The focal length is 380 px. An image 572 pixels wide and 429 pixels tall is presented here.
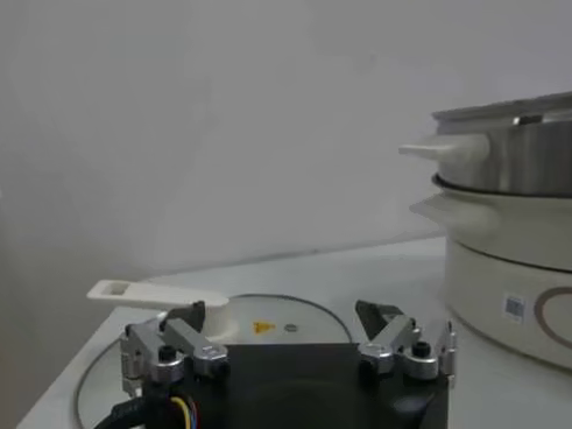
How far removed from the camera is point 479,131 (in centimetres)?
32.6

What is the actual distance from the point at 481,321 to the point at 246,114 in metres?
0.468

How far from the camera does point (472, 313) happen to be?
0.377 meters

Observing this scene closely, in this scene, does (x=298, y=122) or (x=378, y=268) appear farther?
(x=298, y=122)

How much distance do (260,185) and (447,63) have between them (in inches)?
14.87

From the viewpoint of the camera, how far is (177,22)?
0.615m

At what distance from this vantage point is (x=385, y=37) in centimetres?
64.4

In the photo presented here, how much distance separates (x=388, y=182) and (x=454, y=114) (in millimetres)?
343

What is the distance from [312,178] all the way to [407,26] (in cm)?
29.3

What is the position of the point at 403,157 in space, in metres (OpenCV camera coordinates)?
(0.205, -0.099, 0.688)

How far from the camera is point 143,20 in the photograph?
2.001ft

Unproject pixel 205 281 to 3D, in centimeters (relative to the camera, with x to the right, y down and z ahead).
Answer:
(-13.6, 11.2, 63.3)

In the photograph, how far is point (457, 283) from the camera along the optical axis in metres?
0.402

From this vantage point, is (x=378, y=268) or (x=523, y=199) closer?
(x=523, y=199)

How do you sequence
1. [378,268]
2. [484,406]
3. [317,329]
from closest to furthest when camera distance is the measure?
[484,406] → [317,329] → [378,268]

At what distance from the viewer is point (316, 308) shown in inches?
19.05

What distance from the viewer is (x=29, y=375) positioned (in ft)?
2.402

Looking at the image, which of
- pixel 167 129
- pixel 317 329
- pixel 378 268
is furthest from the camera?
pixel 167 129

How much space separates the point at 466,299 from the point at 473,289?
0.064 ft

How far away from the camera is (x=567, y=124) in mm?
273

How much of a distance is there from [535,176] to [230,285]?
1.427 feet

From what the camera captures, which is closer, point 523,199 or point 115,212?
point 523,199

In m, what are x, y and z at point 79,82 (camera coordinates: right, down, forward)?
(-0.348, -0.223, 0.622)
